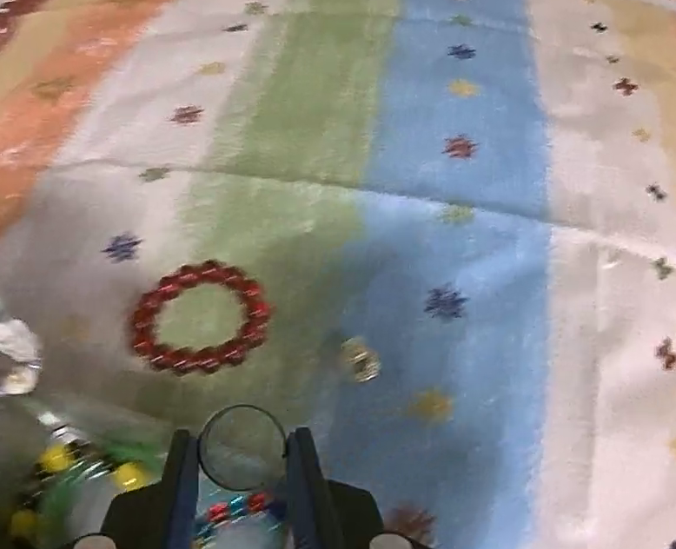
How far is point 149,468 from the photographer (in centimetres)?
21.5

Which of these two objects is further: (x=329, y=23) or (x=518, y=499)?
(x=329, y=23)

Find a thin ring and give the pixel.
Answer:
[243,446]

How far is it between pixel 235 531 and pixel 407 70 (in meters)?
0.334

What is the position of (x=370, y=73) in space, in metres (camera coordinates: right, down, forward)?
(0.029, -0.152, 0.385)

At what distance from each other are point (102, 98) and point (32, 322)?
20.1 centimetres

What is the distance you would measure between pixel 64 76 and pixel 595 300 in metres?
0.439

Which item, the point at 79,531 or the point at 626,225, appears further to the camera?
the point at 626,225

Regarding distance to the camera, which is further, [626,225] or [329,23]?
[329,23]

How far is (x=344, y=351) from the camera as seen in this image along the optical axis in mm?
267

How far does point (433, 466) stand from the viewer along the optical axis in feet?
0.763

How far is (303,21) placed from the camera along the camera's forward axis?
1.408 feet

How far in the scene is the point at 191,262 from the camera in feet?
0.970

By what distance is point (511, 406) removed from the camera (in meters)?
0.248

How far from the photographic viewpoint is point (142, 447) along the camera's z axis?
22.1 centimetres

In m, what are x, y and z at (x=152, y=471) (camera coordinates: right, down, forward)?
(-0.081, 0.087, 0.215)

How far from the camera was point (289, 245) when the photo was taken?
30.1 centimetres

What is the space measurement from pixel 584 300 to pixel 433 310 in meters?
0.091
